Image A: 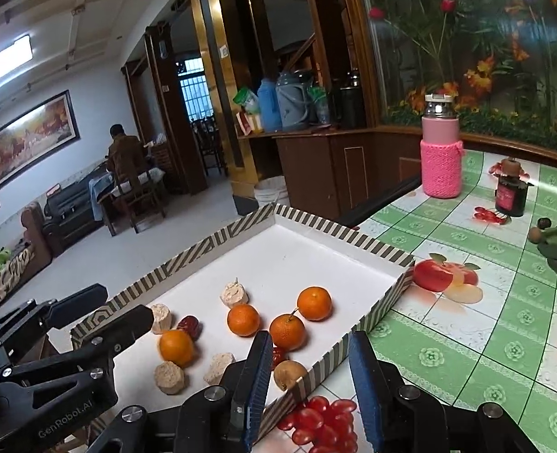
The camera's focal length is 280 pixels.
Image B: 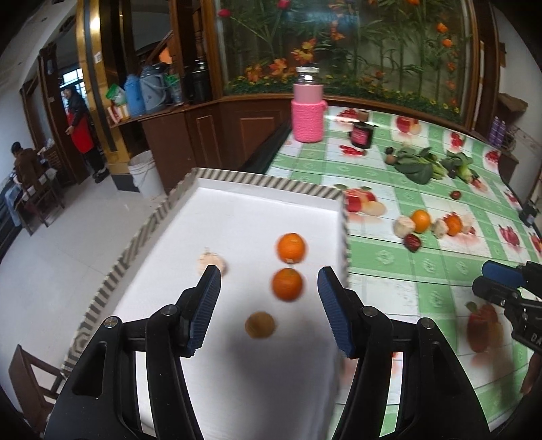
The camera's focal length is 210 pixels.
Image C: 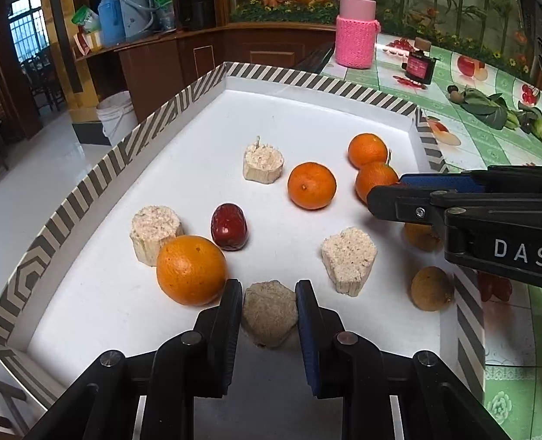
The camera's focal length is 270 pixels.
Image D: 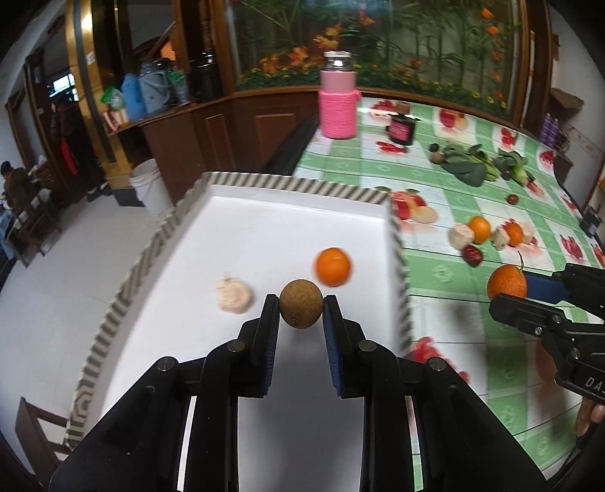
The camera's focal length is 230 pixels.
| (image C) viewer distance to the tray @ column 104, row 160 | 14 cm |
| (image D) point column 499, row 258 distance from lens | 21 cm |
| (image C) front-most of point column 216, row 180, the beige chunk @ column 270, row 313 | the beige chunk @ column 270, row 313 |
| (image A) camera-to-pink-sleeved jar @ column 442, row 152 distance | 41 cm |
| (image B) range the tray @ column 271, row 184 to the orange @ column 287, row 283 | 15 cm |
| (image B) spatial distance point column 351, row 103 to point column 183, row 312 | 130 cm |
